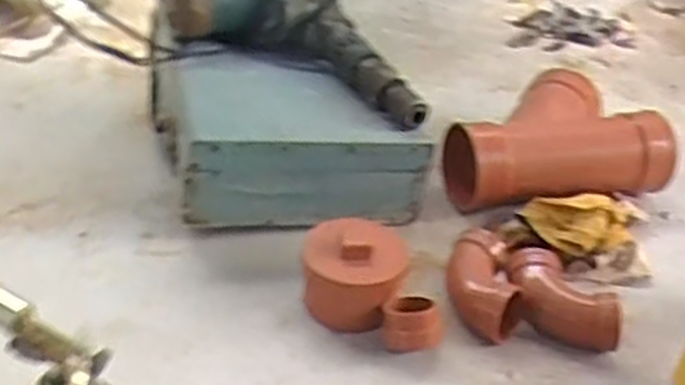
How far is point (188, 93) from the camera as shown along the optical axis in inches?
40.67

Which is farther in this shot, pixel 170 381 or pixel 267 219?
pixel 267 219

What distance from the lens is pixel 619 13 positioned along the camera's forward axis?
1.50 meters

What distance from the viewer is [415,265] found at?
958 millimetres

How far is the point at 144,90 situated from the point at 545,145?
0.57m

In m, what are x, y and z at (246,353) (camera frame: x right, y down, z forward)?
(-0.096, 0.160, 0.858)

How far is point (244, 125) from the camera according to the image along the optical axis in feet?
3.24

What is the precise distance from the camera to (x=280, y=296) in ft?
3.04

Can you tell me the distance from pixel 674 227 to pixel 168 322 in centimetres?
62.3

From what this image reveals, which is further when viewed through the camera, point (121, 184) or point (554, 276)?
point (121, 184)

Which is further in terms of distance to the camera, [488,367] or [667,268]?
[667,268]

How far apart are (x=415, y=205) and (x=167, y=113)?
0.33 m

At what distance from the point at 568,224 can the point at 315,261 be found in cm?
30.7

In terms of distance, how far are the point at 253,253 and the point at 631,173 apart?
0.48 metres

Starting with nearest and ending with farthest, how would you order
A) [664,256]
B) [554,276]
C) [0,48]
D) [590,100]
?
1. [554,276]
2. [664,256]
3. [590,100]
4. [0,48]

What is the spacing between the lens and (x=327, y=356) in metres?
0.87

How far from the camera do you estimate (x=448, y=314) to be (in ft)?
2.97

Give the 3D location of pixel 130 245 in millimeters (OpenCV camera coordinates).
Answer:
(-241, 60, 977)

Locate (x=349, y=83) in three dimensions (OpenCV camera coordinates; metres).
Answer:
(0.009, -0.137, 1.077)

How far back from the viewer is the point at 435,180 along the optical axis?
1.09 m

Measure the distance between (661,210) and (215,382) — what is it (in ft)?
1.99

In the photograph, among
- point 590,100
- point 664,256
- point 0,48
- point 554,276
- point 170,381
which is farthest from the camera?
point 0,48

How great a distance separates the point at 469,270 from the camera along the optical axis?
3.031 feet
